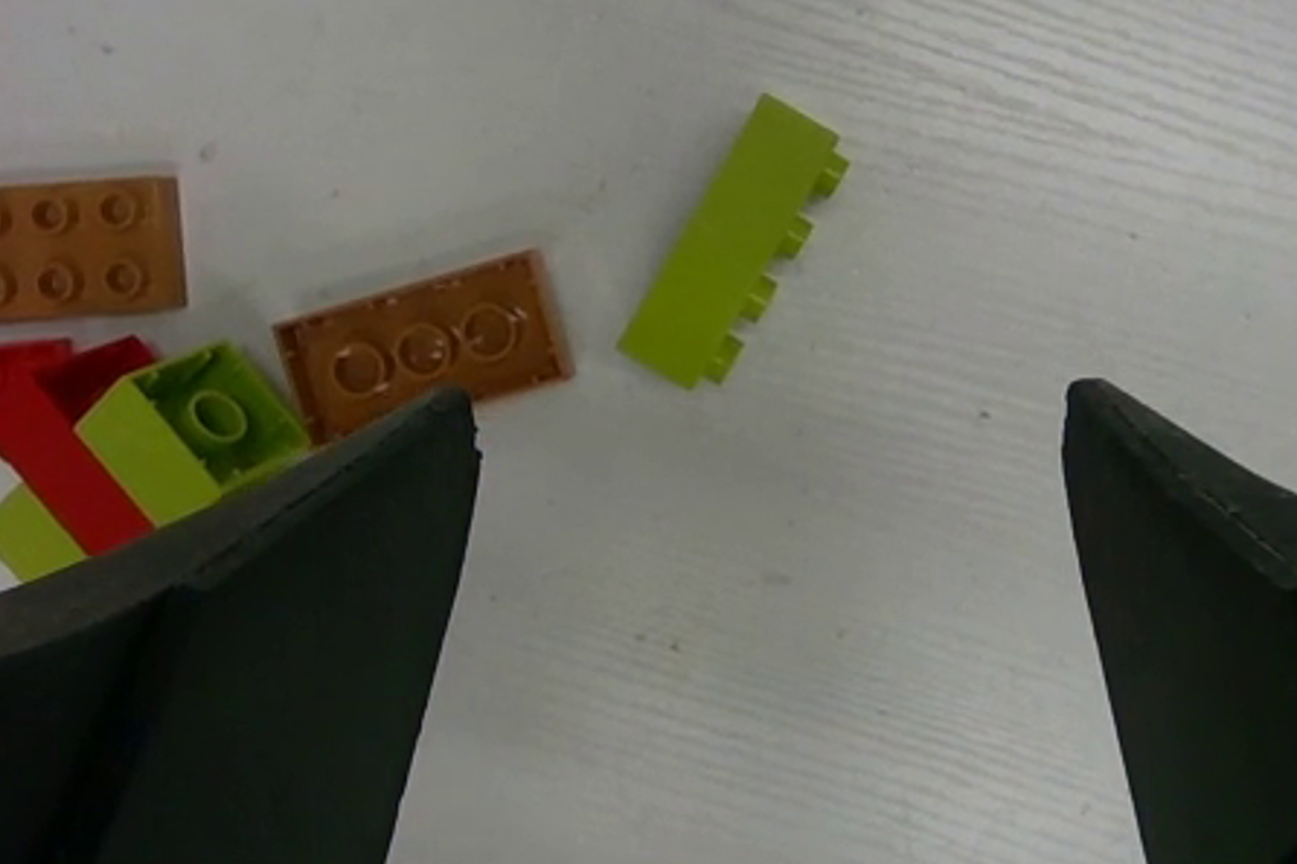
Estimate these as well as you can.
gripper aperture needed for the lime brick seen at (731, 242)? Answer in centimetres. Round it.
About 2 cm

How long does the lime brick seen at (731, 242) measure from end to end? Answer in centimetres. Round it.
About 6 cm

depth from camera for the brown plate
Answer in centimetres. Round it.
About 27 cm

What's the camera's distance to the tan brick seen at (39, 248)? Answer in centimetres. Round it.
About 27 cm

Say how far the lime brick seen at (731, 242) is from the tan brick seen at (39, 248). Answer in centimetres. Round it.
About 17 cm

depth from camera for the lime brick seen at (731, 242)
Answer in centimetres. Round it.
About 25 cm

